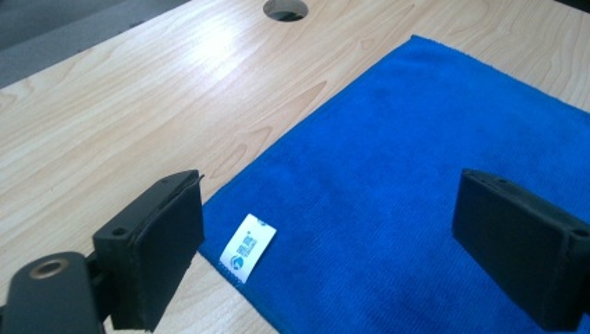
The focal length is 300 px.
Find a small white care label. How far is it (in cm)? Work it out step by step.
Pixel: (255, 233)
Endpoints: (231, 271), (261, 221)
Apparent span = √((261 − 231)² + (271 − 221)²) = 58 px
Physical span ≈ 3.4 cm
Distance = focal length × physical span / apparent span = 300 × 3.4 / 58 = 17.6 cm
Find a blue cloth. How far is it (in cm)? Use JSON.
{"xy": [365, 269], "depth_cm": 18.0}
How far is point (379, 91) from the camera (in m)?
0.265
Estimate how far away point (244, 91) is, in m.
0.258
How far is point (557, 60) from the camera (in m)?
0.305
